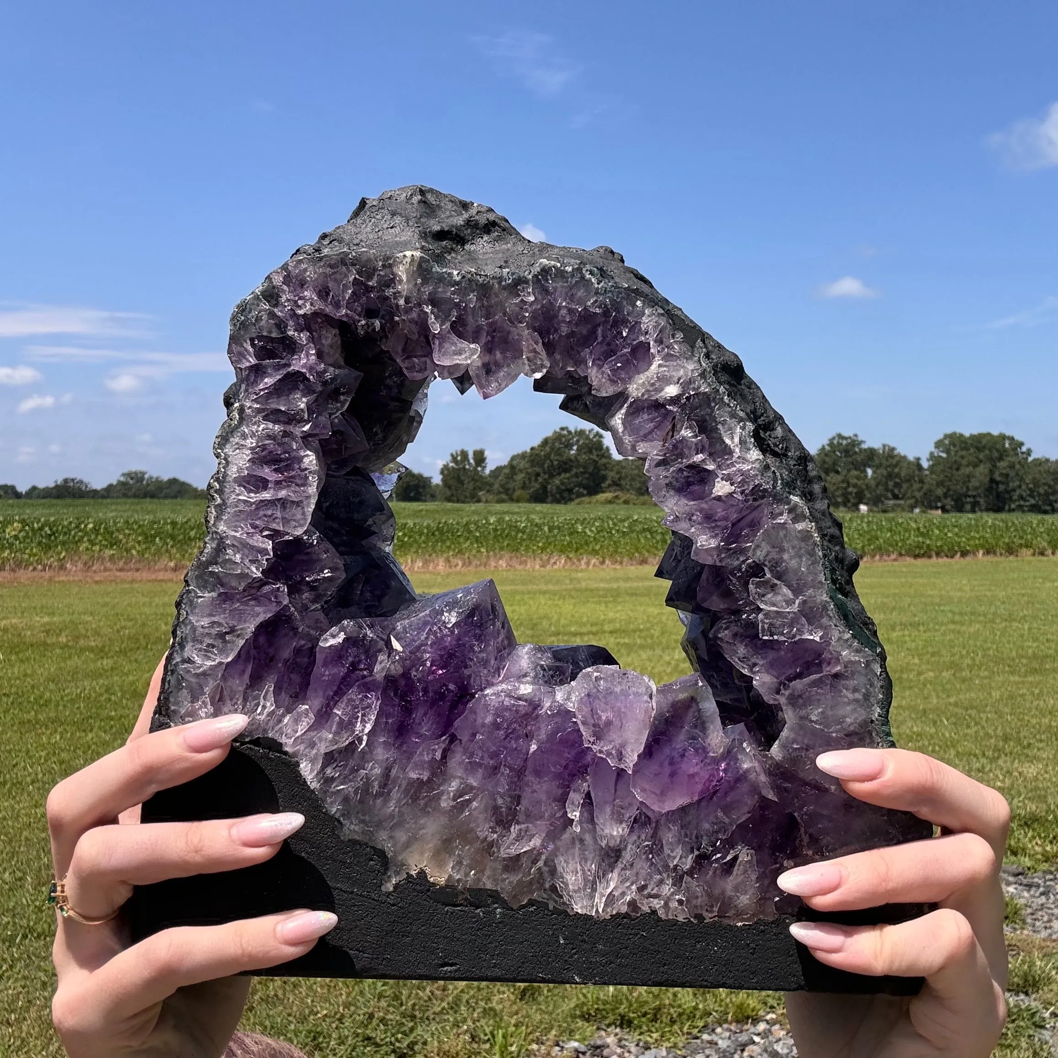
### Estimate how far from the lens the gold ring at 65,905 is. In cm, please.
around 41.0 cm

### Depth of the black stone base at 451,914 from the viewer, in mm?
around 414 mm

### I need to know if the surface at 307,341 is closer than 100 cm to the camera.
yes

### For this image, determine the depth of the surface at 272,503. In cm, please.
around 40.2 cm

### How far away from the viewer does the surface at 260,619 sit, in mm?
around 402 mm

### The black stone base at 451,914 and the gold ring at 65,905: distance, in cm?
around 10.7 cm

